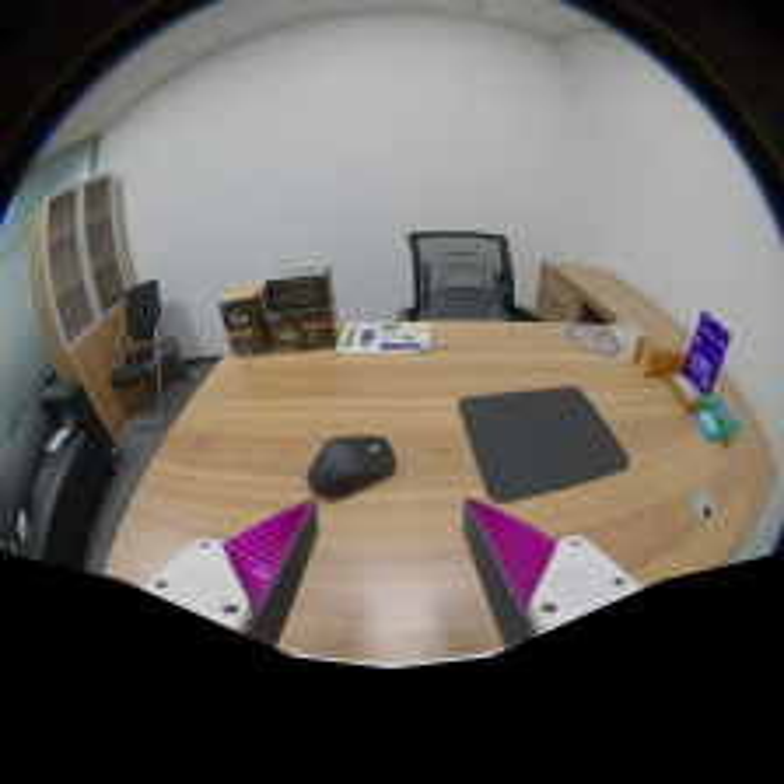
Operator: Quick question, how long is the black mouse?
Robot: Roughly 11.3 centimeters.
Operator: Estimate the camera's range to the black mouse.
Robot: The depth is 35.7 centimeters.
Operator: How wide must the gripper open to fit around the black mouse?
Robot: My estimate is 7.0 centimeters.
